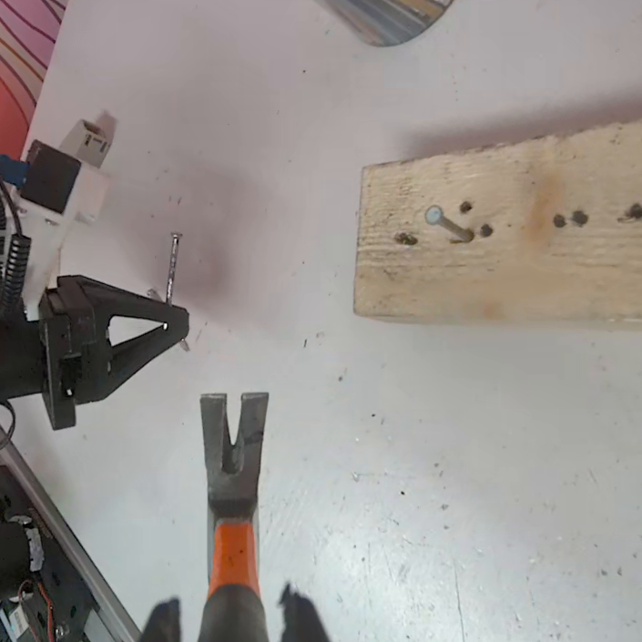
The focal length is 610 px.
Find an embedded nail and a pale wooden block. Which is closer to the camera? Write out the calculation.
Embedded nail: at (442, 220), depth ≈ 29.7 cm
Pale wooden block: at (623, 232), depth ≈ 25.5 cm
Depths: 25.5 < 29.7
Closer: pale wooden block
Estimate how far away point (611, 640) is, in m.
0.271
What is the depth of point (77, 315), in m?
0.352
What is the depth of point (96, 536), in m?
0.530
